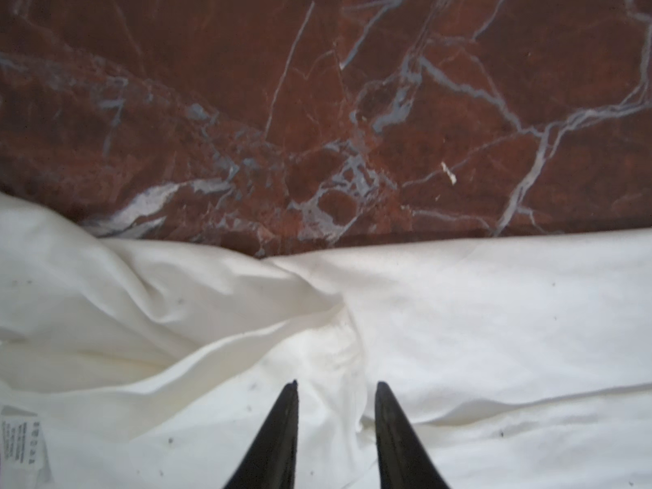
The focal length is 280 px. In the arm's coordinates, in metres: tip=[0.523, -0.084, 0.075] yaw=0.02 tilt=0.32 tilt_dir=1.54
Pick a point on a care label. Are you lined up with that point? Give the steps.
Care label: at (23, 440)
Where the gripper would land: (331, 324)
Offset right in the picture ≈ -0.182 m
Offset up in the picture ≈ -0.067 m
Picture right, in the arm's axes = (cos(yaw), sin(yaw)) = (cos(0.02), sin(0.02)) = (1.000, 0.020)
Picture up, in the arm's axes = (-sin(yaw), cos(yaw)) = (-0.020, 1.000)
Move = offset right × picture right + offset up × picture up = -0.182 × (1.000, 0.020) + (-0.067) × (-0.020, 1.000) = (-0.181, -0.071) m
New position = tip + move = (0.523, -0.084) + (-0.181, -0.071) = (0.342, -0.155) m
Distance to move = √((-0.181)² + (-0.071)²) = 0.194 m
Lined up (within 0.02 m)? 0.194 ≥ 0.02, so no
